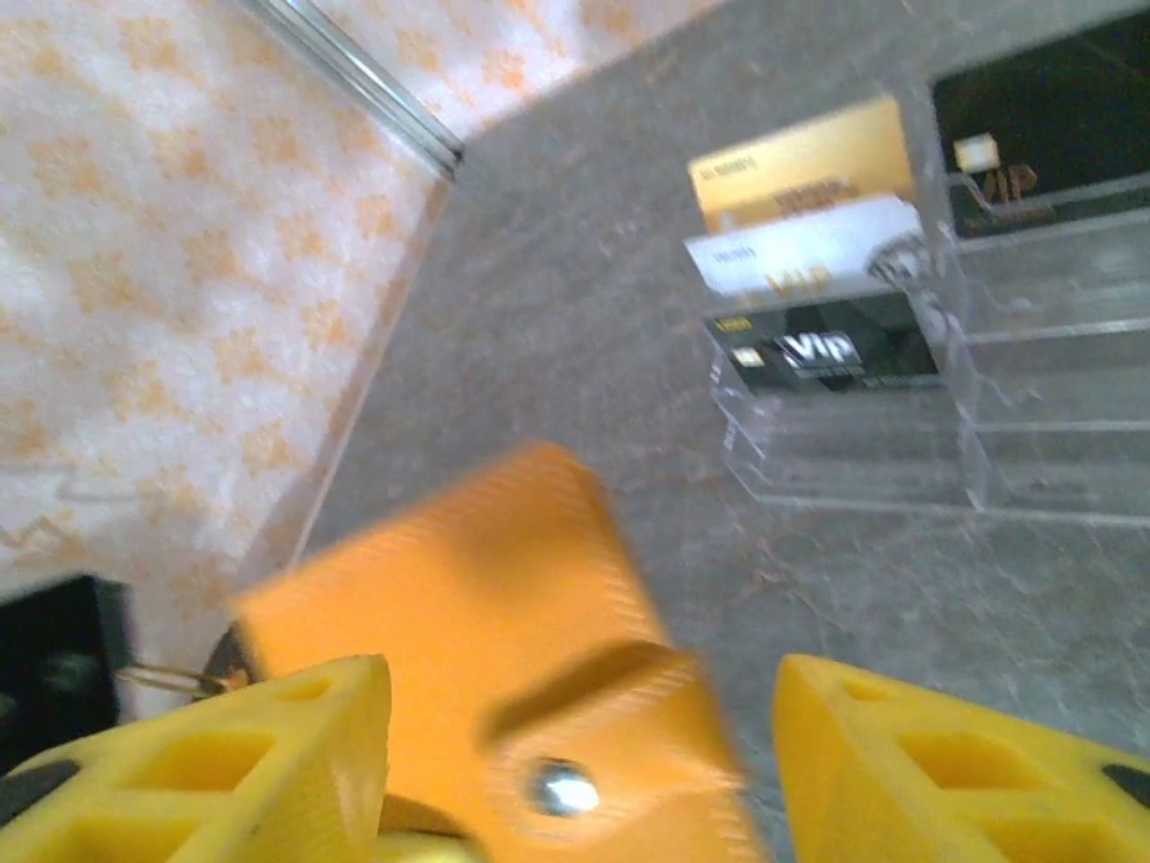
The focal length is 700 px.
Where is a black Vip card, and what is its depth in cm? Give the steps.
Position in the image: (1048, 117)
Opposite edges: (1038, 45), (1071, 220)
Size in pixels = sqrt((1071 - 1038)**2 + (220 - 45)**2) = 178 px
Real size ~ 5.3 cm
Depth = focal length * real size / size in pixels = 700 * 5.3 / 178 = 20.8 cm
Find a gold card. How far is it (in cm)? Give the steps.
Position in the image: (840, 157)
Opposite edges: (696, 189), (906, 147)
Size in pixels = sqrt((906 - 696)**2 + (189 - 147)**2) = 214 px
Real size ~ 8.4 cm
Depth = focal length * real size / size in pixels = 700 * 8.4 / 214 = 27.5 cm
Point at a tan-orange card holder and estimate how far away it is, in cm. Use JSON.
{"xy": [557, 736], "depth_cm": 11.6}
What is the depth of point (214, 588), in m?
0.654
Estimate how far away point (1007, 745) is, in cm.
6.8
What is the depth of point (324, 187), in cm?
74.0
